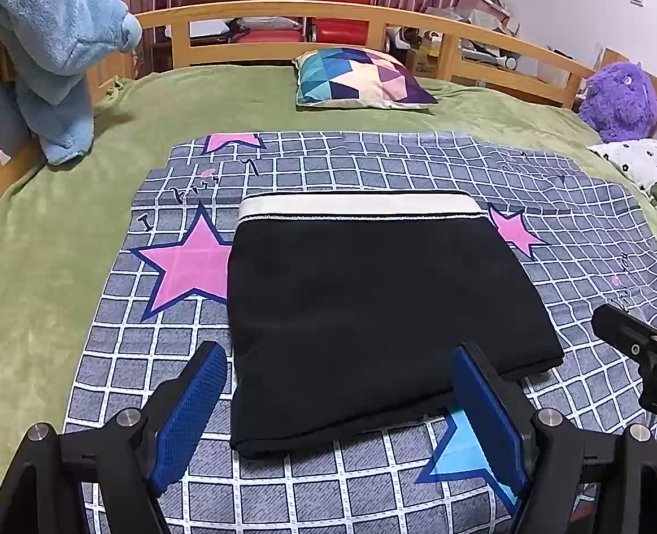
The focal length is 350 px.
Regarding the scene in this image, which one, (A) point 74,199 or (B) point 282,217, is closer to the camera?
(B) point 282,217

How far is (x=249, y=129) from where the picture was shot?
680mm

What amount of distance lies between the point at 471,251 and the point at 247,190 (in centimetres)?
30.7

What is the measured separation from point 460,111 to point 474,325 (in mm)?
810

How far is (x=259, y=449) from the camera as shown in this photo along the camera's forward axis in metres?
0.225

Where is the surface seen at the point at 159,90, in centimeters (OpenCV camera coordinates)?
(-50.2, -50.9, 84.3)

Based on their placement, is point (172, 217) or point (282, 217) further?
point (172, 217)

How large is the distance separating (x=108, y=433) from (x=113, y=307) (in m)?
0.327

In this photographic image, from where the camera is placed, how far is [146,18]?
79.2 centimetres

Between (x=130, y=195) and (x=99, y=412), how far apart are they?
36.3 centimetres

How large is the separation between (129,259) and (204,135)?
36.7 centimetres

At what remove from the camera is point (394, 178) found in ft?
1.728

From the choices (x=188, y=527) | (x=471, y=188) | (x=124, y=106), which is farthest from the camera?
(x=124, y=106)

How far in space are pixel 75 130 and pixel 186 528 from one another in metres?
0.725

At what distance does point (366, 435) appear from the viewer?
0.270 meters

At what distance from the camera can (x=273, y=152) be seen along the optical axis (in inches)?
23.62

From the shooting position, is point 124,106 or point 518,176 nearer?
point 518,176

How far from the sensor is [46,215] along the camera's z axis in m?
0.441

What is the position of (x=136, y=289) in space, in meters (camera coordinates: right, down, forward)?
(-0.221, 0.028, 0.360)

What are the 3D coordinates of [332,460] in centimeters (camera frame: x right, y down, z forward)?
(0.2, 15.7, 25.2)

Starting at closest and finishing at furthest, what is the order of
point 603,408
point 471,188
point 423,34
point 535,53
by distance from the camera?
point 603,408, point 471,188, point 535,53, point 423,34

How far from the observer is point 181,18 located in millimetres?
825

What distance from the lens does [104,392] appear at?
0.265 meters
